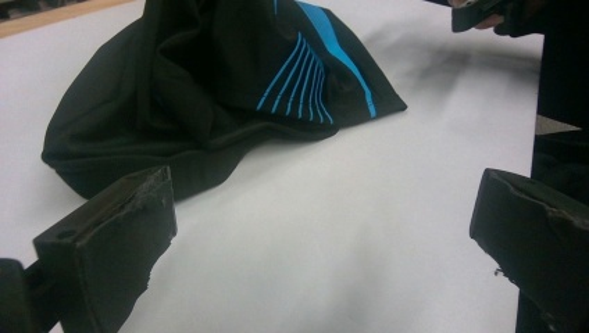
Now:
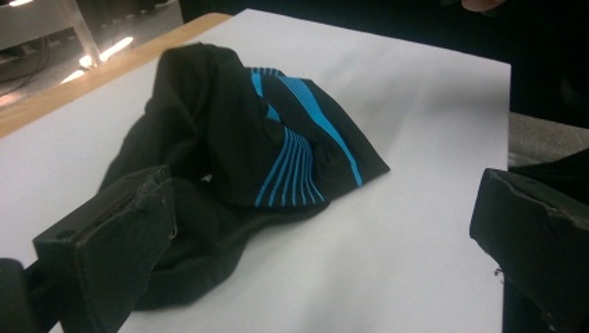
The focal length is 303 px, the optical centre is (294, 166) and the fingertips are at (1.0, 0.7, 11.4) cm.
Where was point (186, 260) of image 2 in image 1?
[173, 152]
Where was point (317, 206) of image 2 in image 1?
[324, 128]
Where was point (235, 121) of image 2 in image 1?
[244, 11]
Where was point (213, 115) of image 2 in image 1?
[220, 4]
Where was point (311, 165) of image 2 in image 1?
[323, 85]
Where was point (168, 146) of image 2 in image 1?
[167, 31]
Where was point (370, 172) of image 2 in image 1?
[385, 106]
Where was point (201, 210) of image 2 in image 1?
[195, 100]
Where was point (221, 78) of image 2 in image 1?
out of view
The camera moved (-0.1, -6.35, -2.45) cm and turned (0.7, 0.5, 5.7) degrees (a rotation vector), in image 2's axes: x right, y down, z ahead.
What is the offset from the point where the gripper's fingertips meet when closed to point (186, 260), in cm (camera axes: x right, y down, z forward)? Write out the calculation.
In image 1: (173, 152)
Lens distortion: small
Corrected for the turn = (173, 152) rotated by (-0.7, -0.5, -5.7) degrees = (169, 168)
Disparity in y = 168 - 260 = -92 px
Pixels from centre = 168 - 166 = 2 px
Depth = (focal length * move down - pixels from centre * move ahead) / disparity = (303 * (-6.35) - 2 * (-2.45)) / (-92) = (-1924.05 - (-4.9)) / (-92) = -1919.15 / (-92) = 20.9 cm
Right of the camera = (x - centre x) * depth / focal length = (186 - 294) * 20.9 / 303 = -7.4 cm
Down from the camera = (y - centre y) * depth / focal length = (260 - 166) * 20.9 / 303 = 6.5 cm
From the fingertips = (right, down, depth) - fingertips = (-7.4, 6.5, 20.9) - (1.0, 0.7, 11.4) = (-8.4, 5.8, 9.5) cm
Would closing now pinch that exact spot? no
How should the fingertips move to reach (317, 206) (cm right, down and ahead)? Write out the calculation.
In image 1: (324, 128)
Lens distortion: small
Corrected for the turn = (324, 128) rotated by (-0.7, -0.5, -5.7) degrees = (318, 129)
Disparity in y = 129 - 206 = -77 px
Pixels from centre = 129 - 166 = -37 px
Depth = (focal length * move down - pixels from centre * move ahead) / disparity = (303 * (-6.35) - (-37) * (-2.45)) / (-77) = (-1924.05 - 90.65) / (-77) = -2014.7 / (-77) = 26.2 cm
Right of the camera = (x - centre x) * depth / focal length = (317 - 294) * 26.2 / 303 = 2.0 cm
Down from the camera = (y - centre y) * depth / focal length = (206 - 166) * 26.2 / 303 = 3.5 cm
From the fingertips = (right, down, depth) - fingertips = (2.0, 3.5, 26.2) - (1.0, 0.7, 11.4) = (1.0, 2.8, 14.8) cm
Would closing now pinch that exact spot? no
